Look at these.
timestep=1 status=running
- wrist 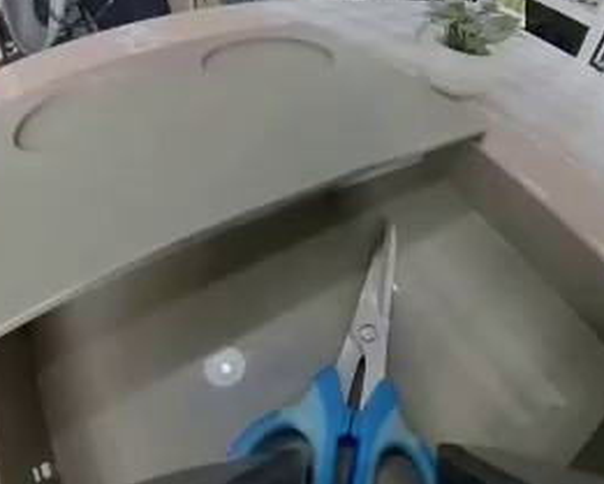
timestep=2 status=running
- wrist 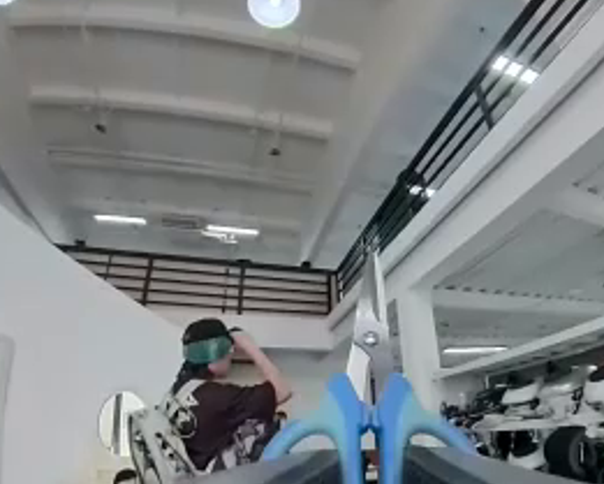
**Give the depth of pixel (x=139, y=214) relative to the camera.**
Roughly 798.2 centimetres

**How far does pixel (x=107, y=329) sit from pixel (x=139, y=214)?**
Roughly 536.0 centimetres

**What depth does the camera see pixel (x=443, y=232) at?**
Roughly 245.7 centimetres

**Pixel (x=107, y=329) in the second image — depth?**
Roughly 316.7 centimetres

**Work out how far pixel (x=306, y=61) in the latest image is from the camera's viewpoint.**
Roughly 539.7 centimetres

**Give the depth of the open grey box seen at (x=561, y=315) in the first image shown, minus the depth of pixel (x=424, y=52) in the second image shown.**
-342.0 centimetres

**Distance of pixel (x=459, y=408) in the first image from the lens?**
Roughly 11.5 centimetres

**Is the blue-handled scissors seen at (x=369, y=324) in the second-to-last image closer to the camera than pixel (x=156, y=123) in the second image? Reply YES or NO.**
YES

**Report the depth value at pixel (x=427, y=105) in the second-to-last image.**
Roughly 17.5 centimetres

